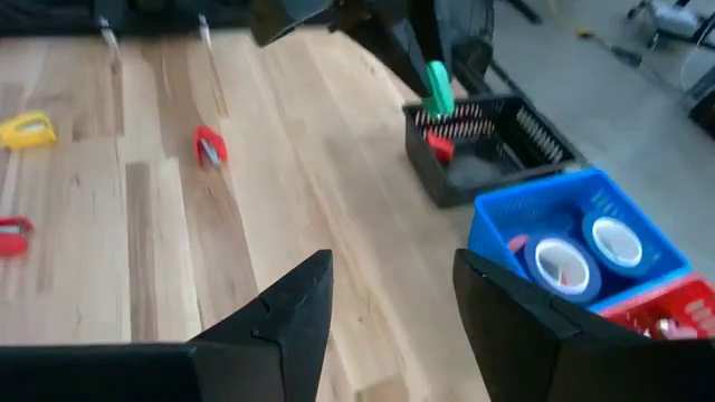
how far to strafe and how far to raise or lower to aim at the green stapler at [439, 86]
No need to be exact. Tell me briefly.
Roughly 4 cm right and 4 cm up.
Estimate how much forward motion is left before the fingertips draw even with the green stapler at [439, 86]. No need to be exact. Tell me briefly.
16 cm from the fingertips.
